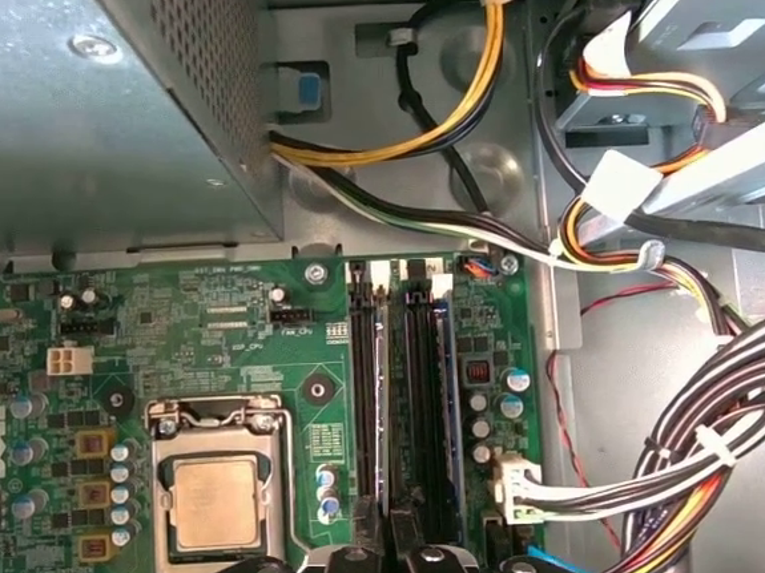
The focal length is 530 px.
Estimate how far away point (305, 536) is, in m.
0.192
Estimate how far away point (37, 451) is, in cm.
19.2
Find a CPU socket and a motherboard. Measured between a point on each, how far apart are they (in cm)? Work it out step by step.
CPU socket: at (213, 493), depth ≈ 18.8 cm
Motherboard: at (244, 314), depth ≈ 19.9 cm
Difference in the image plane ≈ 6.5 cm
Depth difference = 19.9 − 18.8 = 1.1 cm
Total distance = √(difference in the image plane² + depth difference²) = √(6.5² + 1.1²) = 6.6 cm
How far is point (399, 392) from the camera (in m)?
0.184
